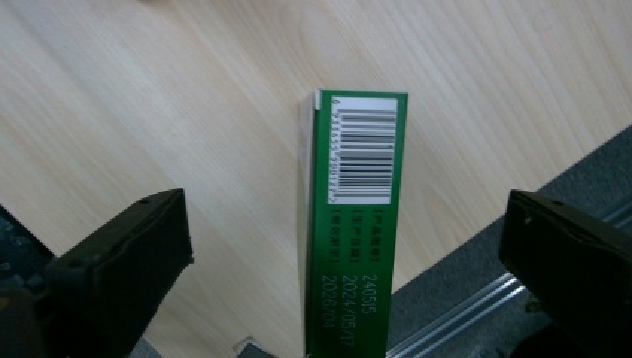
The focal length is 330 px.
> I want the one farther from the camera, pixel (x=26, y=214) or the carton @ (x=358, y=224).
Pixel (x=26, y=214).
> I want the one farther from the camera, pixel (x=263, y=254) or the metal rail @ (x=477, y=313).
The metal rail @ (x=477, y=313).
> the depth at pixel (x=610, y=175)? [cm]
94.3 cm.
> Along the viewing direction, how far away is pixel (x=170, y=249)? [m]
0.080 m.
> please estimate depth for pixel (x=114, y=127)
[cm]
22.6 cm.
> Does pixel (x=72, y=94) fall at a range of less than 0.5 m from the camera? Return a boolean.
True
